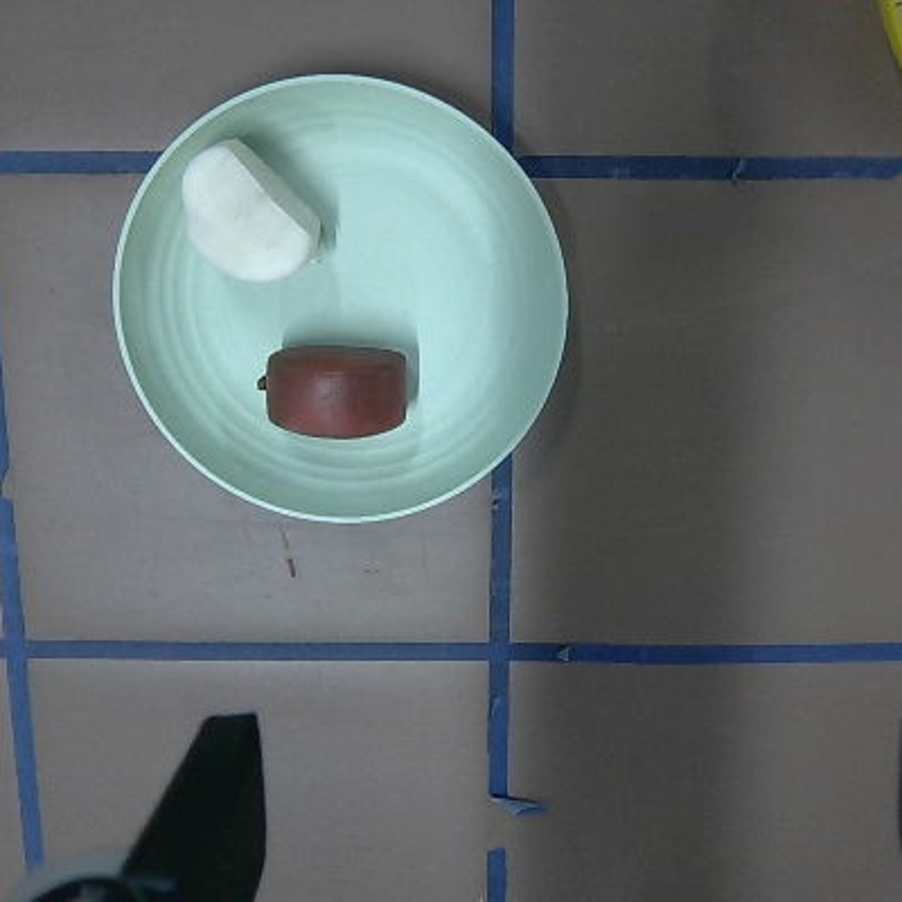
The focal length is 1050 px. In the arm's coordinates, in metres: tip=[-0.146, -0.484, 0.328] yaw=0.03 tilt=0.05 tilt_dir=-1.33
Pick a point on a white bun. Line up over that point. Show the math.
White bun: pixel (251, 210)
Going straight down, the gripper lands at: (517, 373)
Error right in the picture ~ -0.115 m
Error up in the picture ~ 0.077 m
Picture right, in the arm's axes = (cos(yaw), sin(yaw)) = (cos(0.03), sin(0.03)) = (1.000, 0.030)
Picture up, in the arm's axes = (-sin(yaw), cos(yaw)) = (-0.030, 1.000)
Move = error right * picture right + error up * picture up = -0.115 * (1.000, 0.030) + 0.077 * (-0.030, 1.000) = (-0.117, 0.074) m
Goal = tip + move = (-0.146, -0.484) + (-0.117, 0.074) = (-0.263, -0.410) m
Distance to move = sqrt((-0.117)**2 + 0.074**2) = 0.138 m
Already lined up (within 0.02 m)? 0.138 >= 0.02, so no
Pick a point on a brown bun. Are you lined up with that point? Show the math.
Brown bun: pixel (337, 393)
Going straight down, the gripper lands at: (517, 373)
Error right in the picture ~ -0.080 m
Error up in the picture ~ -0.003 m
Picture right, in the arm's axes = (cos(yaw), sin(yaw)) = (cos(0.03), sin(0.03)) = (1.000, 0.030)
Picture up, in the arm's axes = (-sin(yaw), cos(yaw)) = (-0.030, 1.000)
Move = error right * picture right + error up * picture up = -0.080 * (1.000, 0.030) + (-0.003) * (-0.030, 1.000) = (-0.080, -0.005) m
Goal = tip + move = (-0.146, -0.484) + (-0.080, -0.005) = (-0.226, -0.489) m
Distance to move = sqrt((-0.080)**2 + (-0.005)**2) = 0.080 m
Lined up (within 0.02 m)? 0.080 >= 0.02, so no
